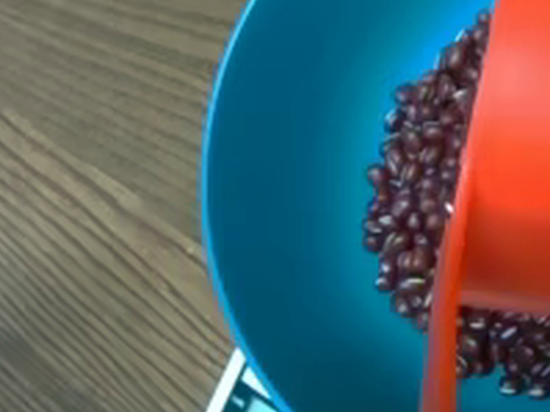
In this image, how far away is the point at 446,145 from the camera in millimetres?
258

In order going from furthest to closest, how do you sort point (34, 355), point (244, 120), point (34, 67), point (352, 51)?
point (34, 67) → point (34, 355) → point (352, 51) → point (244, 120)

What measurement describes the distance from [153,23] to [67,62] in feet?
0.139

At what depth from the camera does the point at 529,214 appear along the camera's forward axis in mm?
108

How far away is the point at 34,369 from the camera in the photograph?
1.236ft

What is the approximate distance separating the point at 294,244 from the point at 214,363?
103 millimetres

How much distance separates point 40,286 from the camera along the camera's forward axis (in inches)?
15.04

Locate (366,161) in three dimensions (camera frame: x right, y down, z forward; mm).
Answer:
(28, -13, 272)

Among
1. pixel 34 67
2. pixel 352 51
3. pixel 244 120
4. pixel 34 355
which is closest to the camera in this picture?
pixel 244 120

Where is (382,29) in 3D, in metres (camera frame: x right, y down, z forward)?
(0.032, -0.052, 0.261)

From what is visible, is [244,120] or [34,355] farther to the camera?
[34,355]

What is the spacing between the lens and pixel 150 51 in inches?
14.80

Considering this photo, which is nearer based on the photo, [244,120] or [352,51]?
[244,120]

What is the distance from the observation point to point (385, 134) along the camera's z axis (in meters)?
0.273

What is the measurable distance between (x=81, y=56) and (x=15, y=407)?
0.142 metres

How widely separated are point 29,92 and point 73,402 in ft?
0.426

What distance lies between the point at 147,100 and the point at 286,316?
0.539ft

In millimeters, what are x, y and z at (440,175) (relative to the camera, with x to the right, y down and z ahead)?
(48, -9, 257)

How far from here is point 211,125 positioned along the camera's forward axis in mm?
232

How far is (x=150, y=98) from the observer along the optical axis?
1.221ft

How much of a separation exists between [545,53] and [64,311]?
29.8 cm

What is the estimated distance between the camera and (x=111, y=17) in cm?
38.8
